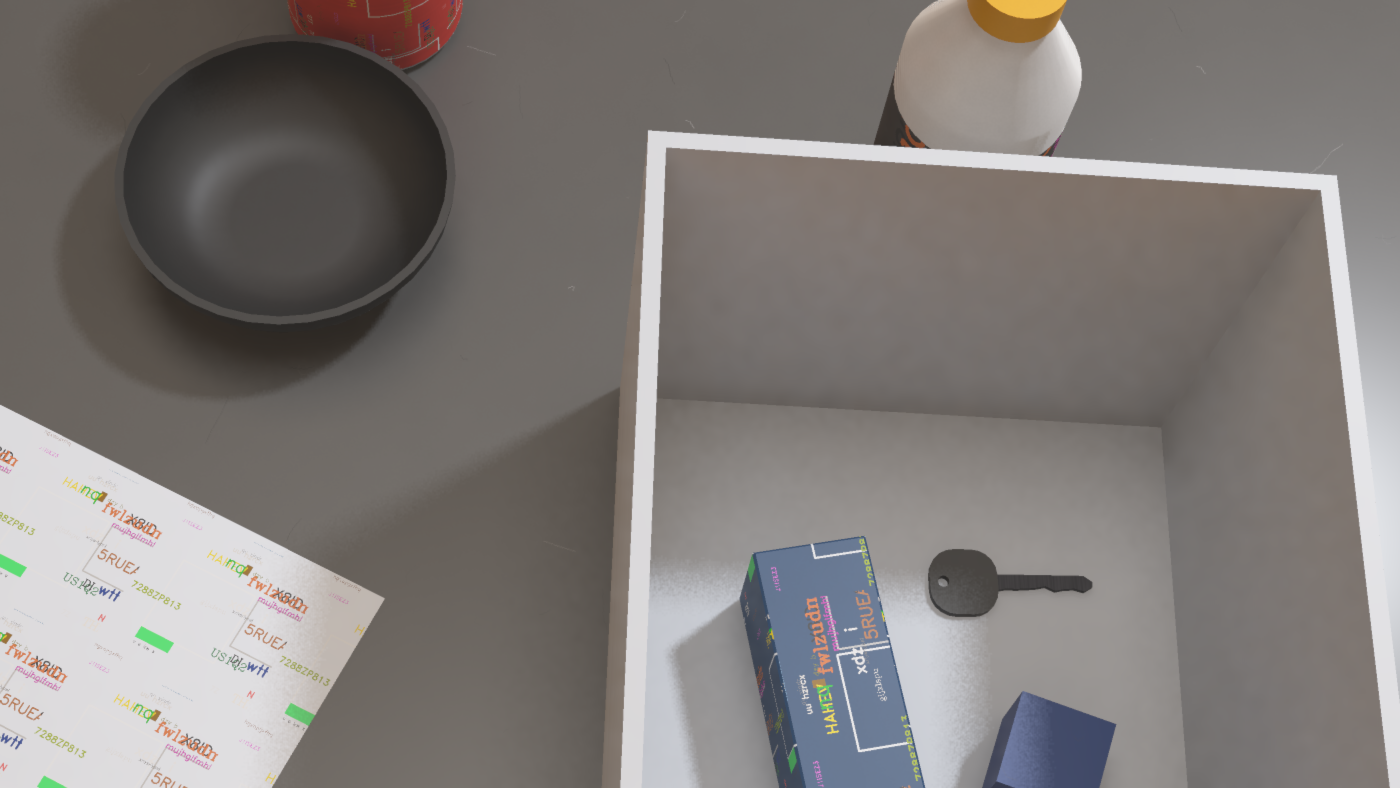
<question>For this image, determine the depth of the key at 984,583.</question>
<answer>~73.0 cm.</answer>
<question>Find the distance between the spot at 0,391 and the camera.</question>
<answer>~73.7 cm.</answer>
<question>camera to the spot at 383,752 distance pls</question>
<answer>~69.4 cm.</answer>
<question>If you measured straight from the spot at 1177,441 to the key at 984,583 with a ruler, what would you get?</question>
<answer>~8.5 cm.</answer>
<question>Estimate depth: the spot at 763,574.</question>
<answer>~68.0 cm.</answer>
